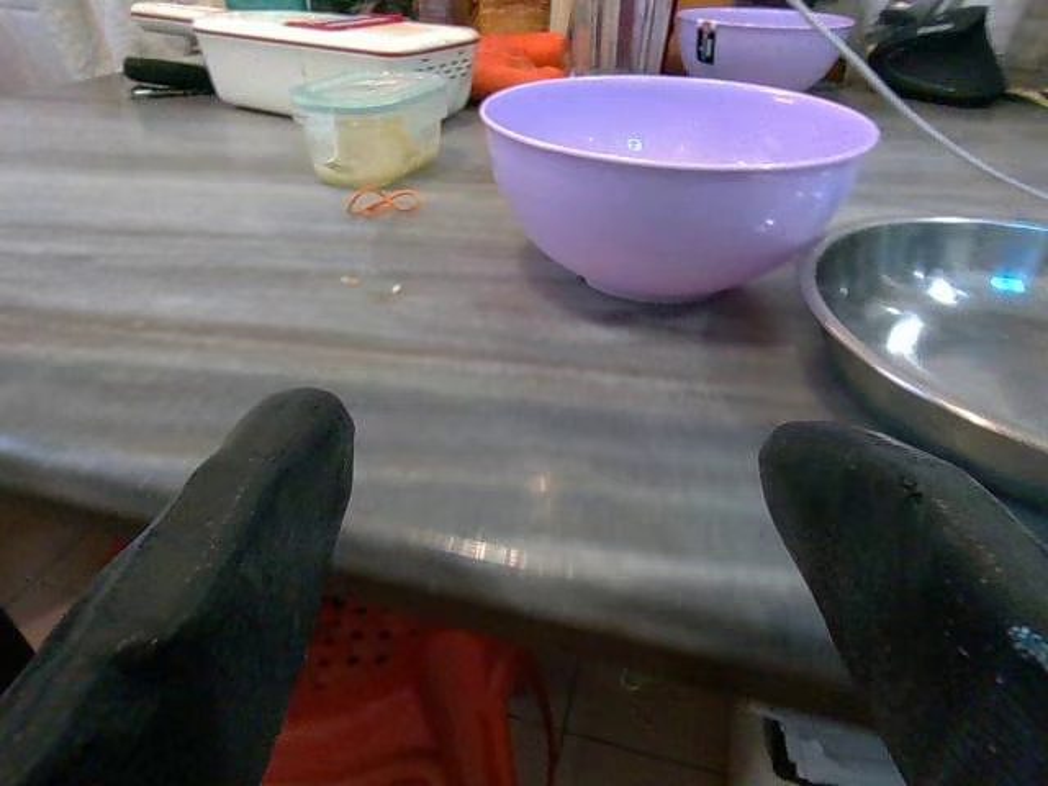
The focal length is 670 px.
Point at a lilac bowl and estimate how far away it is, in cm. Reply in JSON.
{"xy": [667, 189], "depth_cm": 19.7}
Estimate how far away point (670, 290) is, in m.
0.24
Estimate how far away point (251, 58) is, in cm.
48.5
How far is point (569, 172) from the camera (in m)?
0.21
